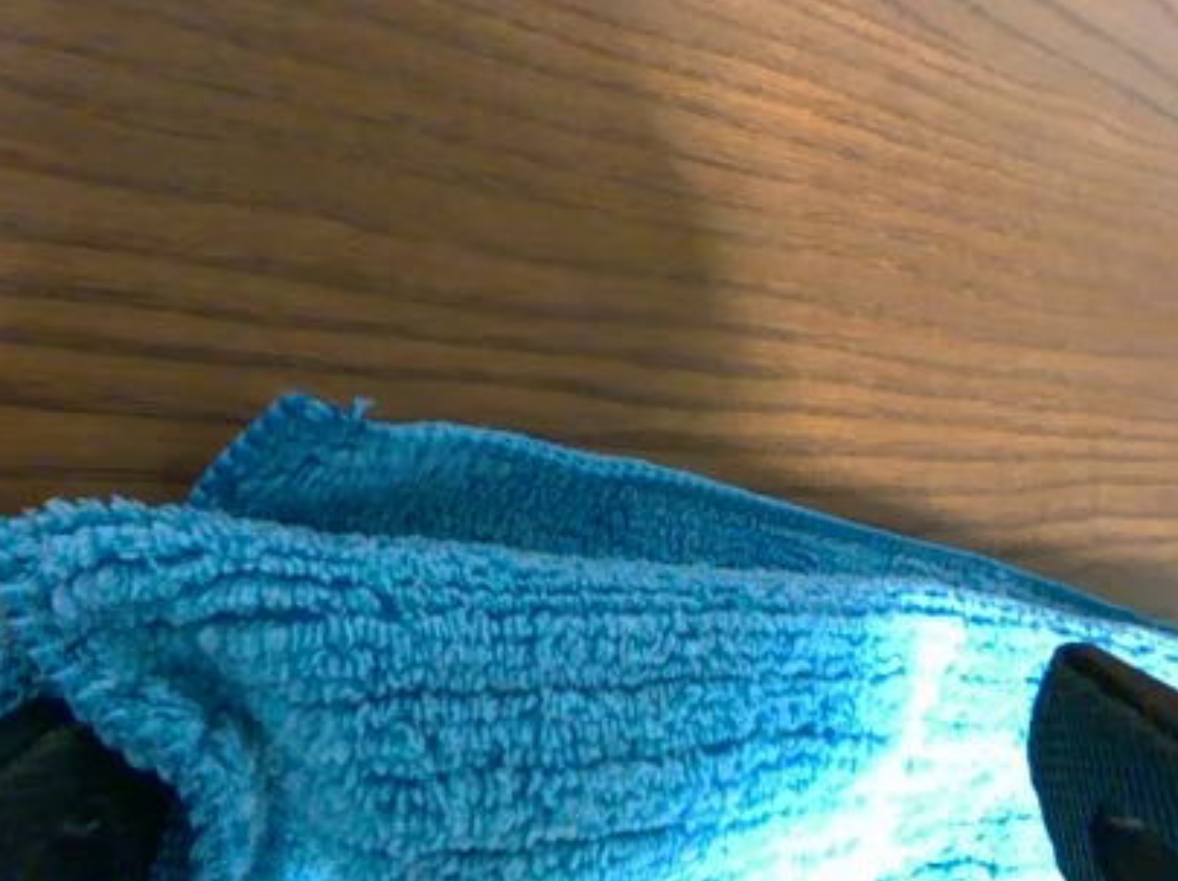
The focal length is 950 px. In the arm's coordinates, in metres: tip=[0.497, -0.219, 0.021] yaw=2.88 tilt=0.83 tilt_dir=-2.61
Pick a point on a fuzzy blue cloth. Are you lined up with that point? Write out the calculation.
Fuzzy blue cloth: pixel (475, 652)
Going straight down, the gripper lands at: (533, 682)
Offset right in the image: about -0.007 m
Offset up in the image: about 0.004 m
Image right, in the arm's axes = (cos(yaw), sin(yaw)) = (cos(2.88), sin(2.88)) = (-0.966, 0.259)
Image up, in the arm's axes = (-sin(yaw), cos(yaw)) = (-0.259, -0.966)
Move = offset right * image right + offset up * image up = -0.007 * (-0.966, 0.259) + 0.004 * (-0.259, -0.966) = (0.006, -0.006) m
New position = tip + move = (0.497, -0.219) + (0.006, -0.006) = (0.503, -0.225) m
Distance to move = sqrt(0.006^2 + (-0.006)^2) = 0.008 m
Lined up (within 0.02 m)? 0.008 < 0.02, so yes
